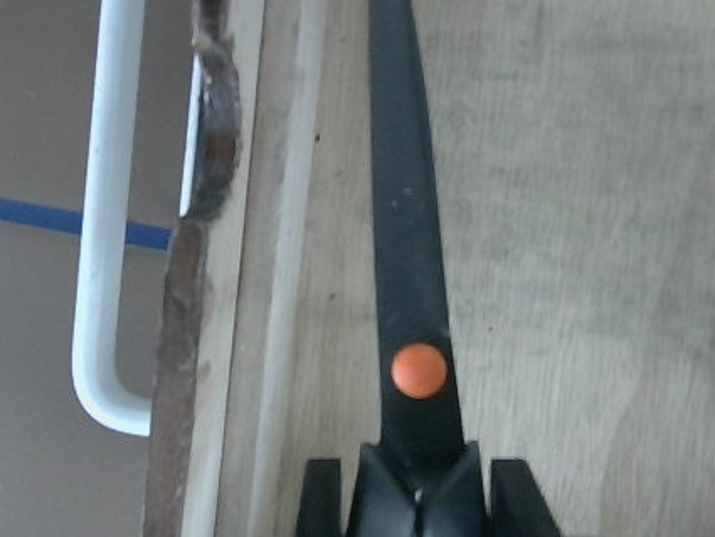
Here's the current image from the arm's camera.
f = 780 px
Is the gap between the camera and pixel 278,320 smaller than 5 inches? No.
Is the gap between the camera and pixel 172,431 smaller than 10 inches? Yes.
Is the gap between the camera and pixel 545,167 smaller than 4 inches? No.
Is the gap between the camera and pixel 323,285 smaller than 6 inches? No.
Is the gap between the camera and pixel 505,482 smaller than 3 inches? No.
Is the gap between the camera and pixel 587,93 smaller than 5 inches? No.
